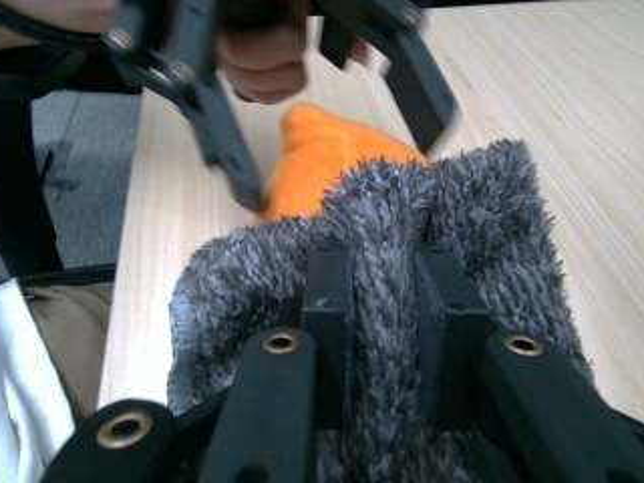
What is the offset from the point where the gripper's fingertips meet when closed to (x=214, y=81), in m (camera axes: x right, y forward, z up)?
(-0.047, 0.032, 0.059)

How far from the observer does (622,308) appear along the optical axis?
0.794 ft

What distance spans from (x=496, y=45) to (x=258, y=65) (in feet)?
1.147

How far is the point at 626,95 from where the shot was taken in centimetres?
38.8

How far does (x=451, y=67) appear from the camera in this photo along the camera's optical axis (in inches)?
16.41

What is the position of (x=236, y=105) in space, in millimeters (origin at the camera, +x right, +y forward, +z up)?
(-72, 371, 115)

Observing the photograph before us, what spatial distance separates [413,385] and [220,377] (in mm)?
36

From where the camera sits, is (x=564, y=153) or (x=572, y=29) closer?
(x=564, y=153)

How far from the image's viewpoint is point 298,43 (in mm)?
190

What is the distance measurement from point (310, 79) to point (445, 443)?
0.371m

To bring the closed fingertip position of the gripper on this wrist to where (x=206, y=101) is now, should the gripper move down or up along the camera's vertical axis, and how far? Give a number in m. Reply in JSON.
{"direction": "up", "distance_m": 0.051}

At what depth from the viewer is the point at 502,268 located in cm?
9.1

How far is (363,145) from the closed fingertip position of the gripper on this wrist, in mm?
46

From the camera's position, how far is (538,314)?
3.48 inches

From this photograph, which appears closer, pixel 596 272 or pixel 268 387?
pixel 268 387

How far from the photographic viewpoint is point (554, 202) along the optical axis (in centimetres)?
29.7

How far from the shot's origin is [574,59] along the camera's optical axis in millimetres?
429

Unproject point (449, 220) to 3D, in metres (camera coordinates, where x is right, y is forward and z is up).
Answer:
(0.026, 0.089, 0.004)

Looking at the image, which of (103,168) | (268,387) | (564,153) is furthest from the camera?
(103,168)

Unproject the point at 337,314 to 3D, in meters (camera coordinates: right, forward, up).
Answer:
(0.002, 0.069, -0.012)

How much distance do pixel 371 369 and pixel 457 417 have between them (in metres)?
0.017

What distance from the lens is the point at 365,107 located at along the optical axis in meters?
0.370

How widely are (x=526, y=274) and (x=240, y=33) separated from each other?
6.02 inches

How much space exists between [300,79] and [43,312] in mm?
262

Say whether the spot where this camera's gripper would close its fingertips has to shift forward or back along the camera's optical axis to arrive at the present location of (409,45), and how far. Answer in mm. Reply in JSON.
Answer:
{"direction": "forward", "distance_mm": 43}

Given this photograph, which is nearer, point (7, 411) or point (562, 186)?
point (7, 411)

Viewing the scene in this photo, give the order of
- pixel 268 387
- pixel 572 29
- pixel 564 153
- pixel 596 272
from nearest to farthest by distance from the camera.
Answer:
1. pixel 268 387
2. pixel 596 272
3. pixel 564 153
4. pixel 572 29
